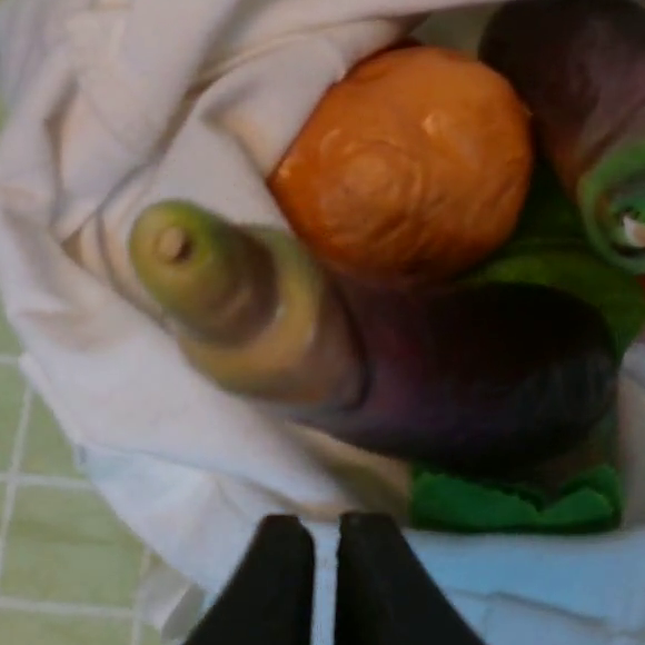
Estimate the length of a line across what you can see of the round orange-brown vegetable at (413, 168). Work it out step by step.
True size ≈ 5.8 cm
Edge pixels: (317, 105), (510, 232)
Size in pixels = √((510 − 317)² + (232 − 105)²) = 231 px
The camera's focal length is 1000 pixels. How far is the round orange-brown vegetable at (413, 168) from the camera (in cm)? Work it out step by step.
Distance = focal length × true size ÷ size in pixels = 1000 × 5.8 ÷ 231 = 25.1 cm
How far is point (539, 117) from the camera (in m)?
0.245
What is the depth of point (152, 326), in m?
0.235
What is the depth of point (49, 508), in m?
0.353
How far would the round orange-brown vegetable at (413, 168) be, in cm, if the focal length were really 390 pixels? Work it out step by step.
Distance = focal length × true size ÷ size in pixels = 390 × 5.8 ÷ 231 = 9.8 cm
